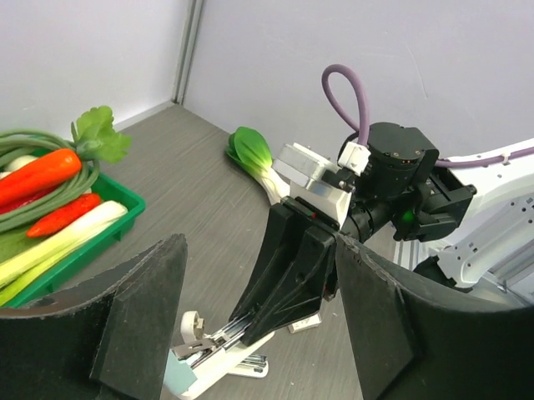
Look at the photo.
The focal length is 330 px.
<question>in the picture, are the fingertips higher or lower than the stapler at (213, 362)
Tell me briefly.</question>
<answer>The fingertips are higher in the picture.</answer>
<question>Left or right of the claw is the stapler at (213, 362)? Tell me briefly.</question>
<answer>left</answer>
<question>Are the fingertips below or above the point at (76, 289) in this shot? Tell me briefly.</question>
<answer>The fingertips appear above the point at (76, 289) in the shot.</answer>
